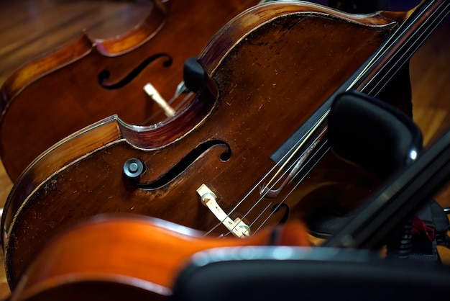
[request] Which is nearest the camera out of the cello f-hole at pixel (133, 73) and the point at (202, 133)?
[reply] I'd say the point at (202, 133).
[request] In this picture, how far from the camera is the point at (365, 75), in feet? No need to be exact.
[reply] Looks like 4 feet.
[request] Depth check: which is nearer the camera, the point at (287, 143) or the point at (81, 104)?
[reply] Should be the point at (287, 143).
